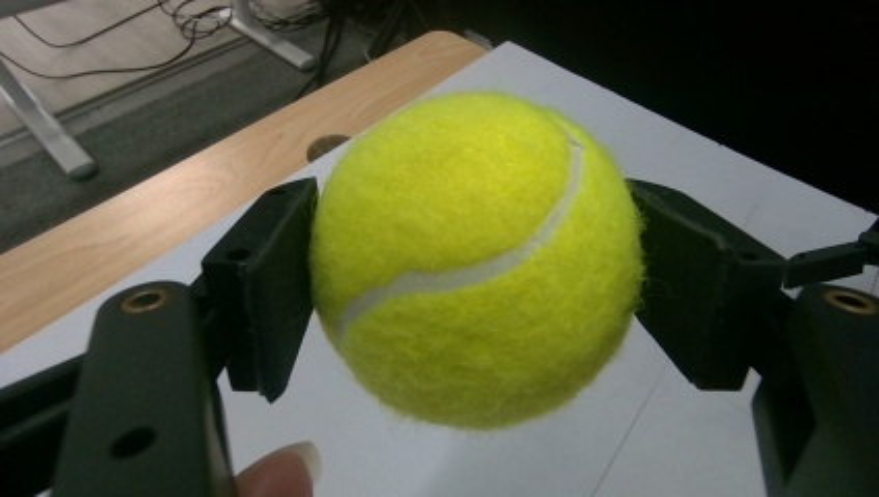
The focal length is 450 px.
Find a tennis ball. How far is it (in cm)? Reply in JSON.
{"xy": [477, 270], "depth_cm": 7.5}
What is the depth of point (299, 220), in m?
0.095
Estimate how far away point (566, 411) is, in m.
0.261
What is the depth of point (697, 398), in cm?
27.3
